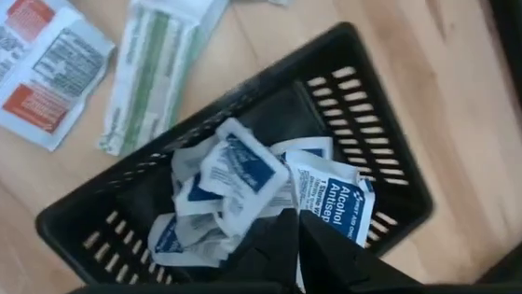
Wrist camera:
The white packet located at (35,103) is the destination. Which way should the blue-and-white packet located at (244,173) be pushed: left or right?
A) left
B) right
A
If the robot picked up the blue-and-white packet located at (244,173) and carried it over to the white packet located at (35,103), would it move up or down in the image?
A) down
B) up
B
